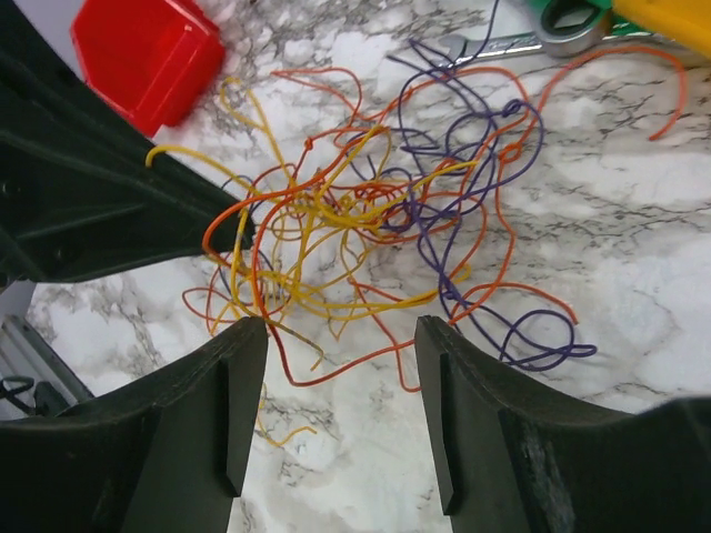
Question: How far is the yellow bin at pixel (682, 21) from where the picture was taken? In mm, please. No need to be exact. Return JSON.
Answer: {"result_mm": 167}

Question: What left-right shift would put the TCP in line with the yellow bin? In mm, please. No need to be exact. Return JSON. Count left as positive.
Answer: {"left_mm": -132}

